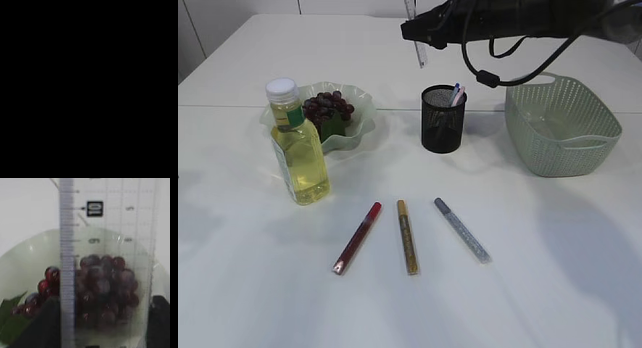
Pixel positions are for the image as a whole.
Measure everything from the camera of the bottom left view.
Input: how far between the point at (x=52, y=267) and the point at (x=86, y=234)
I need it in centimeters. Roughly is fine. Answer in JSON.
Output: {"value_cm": 29}
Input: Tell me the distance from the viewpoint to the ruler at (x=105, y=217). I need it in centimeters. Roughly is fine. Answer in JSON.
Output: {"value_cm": 10}
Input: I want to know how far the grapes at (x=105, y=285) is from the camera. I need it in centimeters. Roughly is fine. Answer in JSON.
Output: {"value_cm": 11}
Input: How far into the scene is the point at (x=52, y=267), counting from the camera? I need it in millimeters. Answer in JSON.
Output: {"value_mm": 385}
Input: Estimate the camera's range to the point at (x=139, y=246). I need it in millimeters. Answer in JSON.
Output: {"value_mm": 103}
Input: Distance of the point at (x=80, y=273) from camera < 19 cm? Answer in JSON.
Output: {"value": true}
